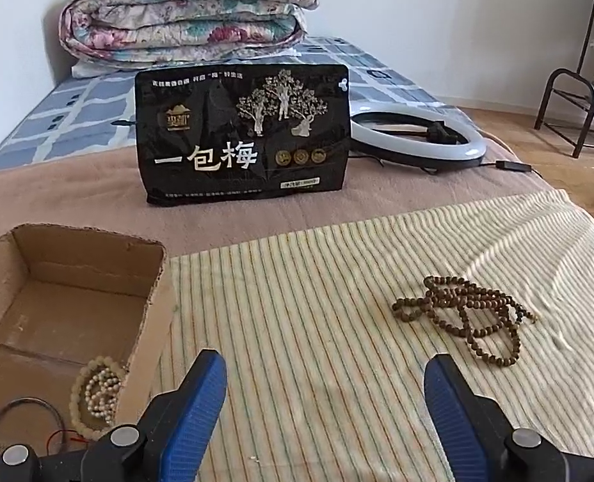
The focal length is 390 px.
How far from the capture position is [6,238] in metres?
0.275

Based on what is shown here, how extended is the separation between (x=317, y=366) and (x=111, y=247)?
0.183 meters

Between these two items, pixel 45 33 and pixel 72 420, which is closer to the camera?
pixel 72 420

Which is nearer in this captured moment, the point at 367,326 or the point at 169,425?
the point at 169,425

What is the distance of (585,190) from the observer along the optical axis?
1.267 meters

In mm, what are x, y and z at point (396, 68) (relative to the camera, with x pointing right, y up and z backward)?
(452, 813, -1678)

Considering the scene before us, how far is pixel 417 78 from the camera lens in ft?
5.684

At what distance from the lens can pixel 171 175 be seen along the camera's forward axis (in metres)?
0.412

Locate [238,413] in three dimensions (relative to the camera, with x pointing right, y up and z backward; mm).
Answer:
(-40, -113, -242)

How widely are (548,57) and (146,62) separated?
6.750ft

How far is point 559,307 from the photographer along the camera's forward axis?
1.060ft

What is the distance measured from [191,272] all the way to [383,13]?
161.7cm

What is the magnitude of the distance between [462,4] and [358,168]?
158.9 centimetres

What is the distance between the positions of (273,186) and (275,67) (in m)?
0.134

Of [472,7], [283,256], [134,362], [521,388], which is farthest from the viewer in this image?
[472,7]

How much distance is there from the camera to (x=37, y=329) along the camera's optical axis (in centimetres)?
26.9

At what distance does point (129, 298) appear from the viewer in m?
0.309

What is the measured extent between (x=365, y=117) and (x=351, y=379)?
50.3cm

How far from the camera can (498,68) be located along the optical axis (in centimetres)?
174.8

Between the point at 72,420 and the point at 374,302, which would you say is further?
the point at 374,302

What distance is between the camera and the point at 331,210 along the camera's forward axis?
0.437m

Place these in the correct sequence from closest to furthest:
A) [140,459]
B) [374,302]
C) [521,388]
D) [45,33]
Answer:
[140,459] → [521,388] → [374,302] → [45,33]

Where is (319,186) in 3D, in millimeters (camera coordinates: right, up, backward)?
(26, 63, -460)
